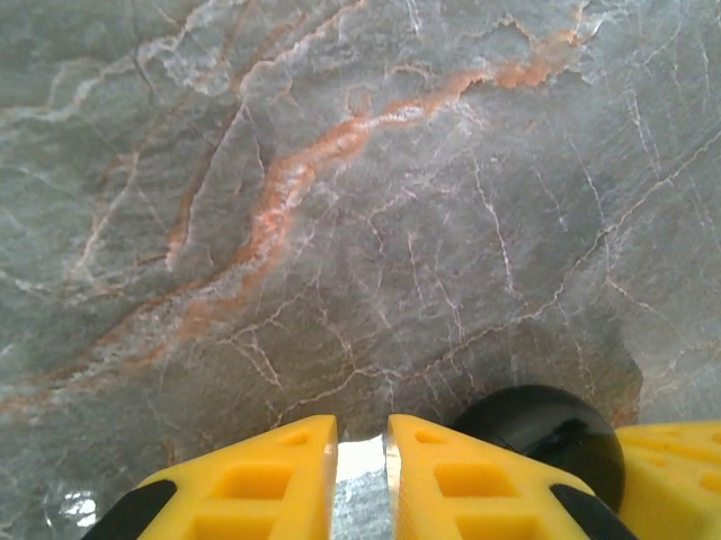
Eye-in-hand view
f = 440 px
Depth to the case seen at x=543, y=437, please. (Unit: centimeters) Format: JSON
=> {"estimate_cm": 9.1}
Can you tell how far the spot at x=498, y=122 is from the camera? (Unit: centimeters) Format: JSON
=> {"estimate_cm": 9.2}
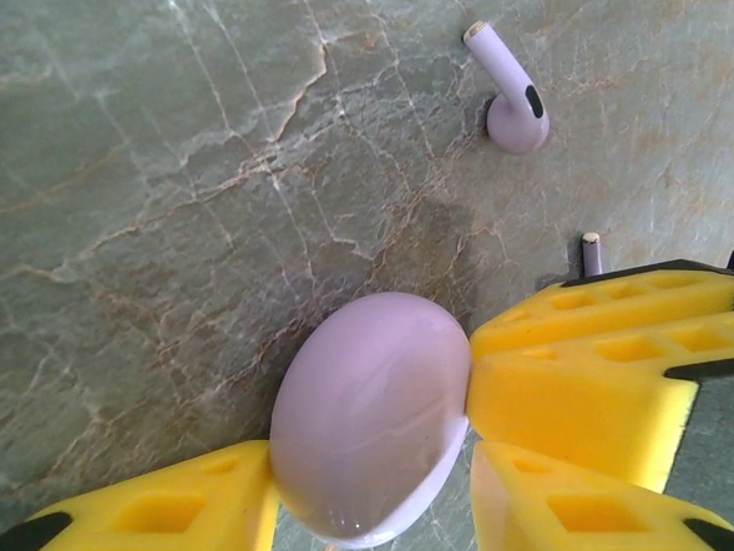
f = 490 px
Depth to the charging case seen at x=371, y=418, please. (Unit: centimeters) Format: JSON
=> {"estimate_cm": 8.0}
Can you tell how far the spot at x=538, y=276 is from the camera? (Unit: centimeters) Format: JSON
=> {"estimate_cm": 15.8}
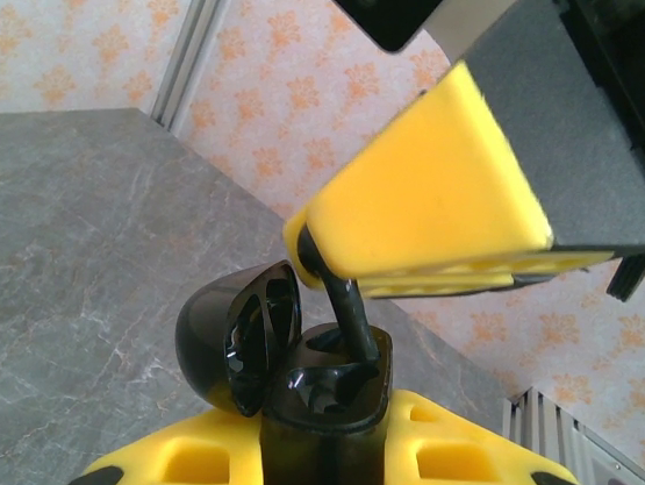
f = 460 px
Depth to the spot at x=373, y=216, please. (Unit: centimeters) Format: JSON
=> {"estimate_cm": 8.2}
Can you tell how far the spot at x=281, y=399 is from the camera? (Unit: centimeters) Format: JSON
=> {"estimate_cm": 7.2}
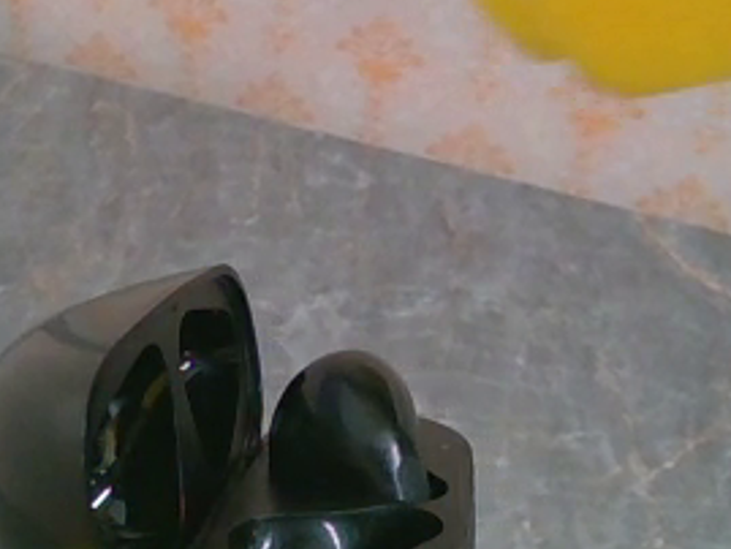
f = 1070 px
Depth to the spot at x=604, y=169, please. (Unit: centimeters) Format: JSON
=> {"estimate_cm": 69.8}
Can you tell how far the spot at x=177, y=392 is from the camera? (Unit: centimeters) Format: JSON
=> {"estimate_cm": 8.4}
